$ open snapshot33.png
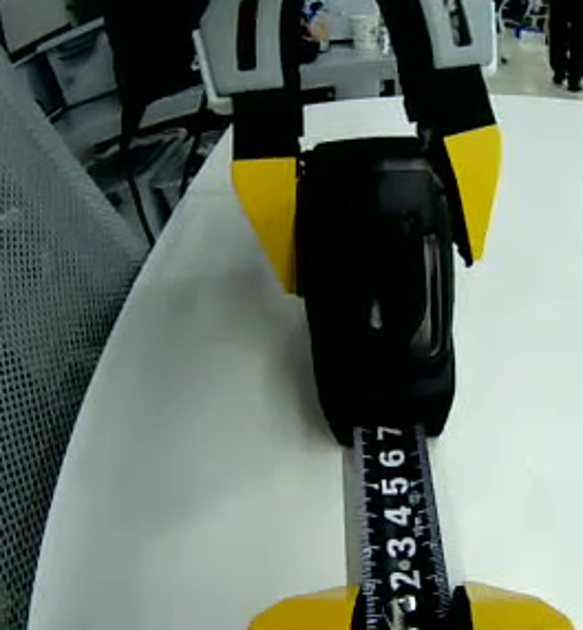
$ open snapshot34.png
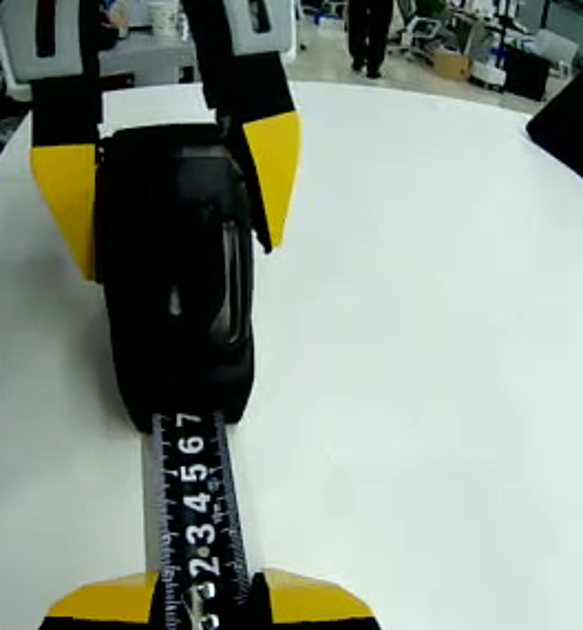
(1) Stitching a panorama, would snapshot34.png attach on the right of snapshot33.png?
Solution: Yes.
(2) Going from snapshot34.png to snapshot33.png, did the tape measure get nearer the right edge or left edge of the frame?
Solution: Right edge.
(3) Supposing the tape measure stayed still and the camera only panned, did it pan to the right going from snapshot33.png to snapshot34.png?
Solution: Yes.
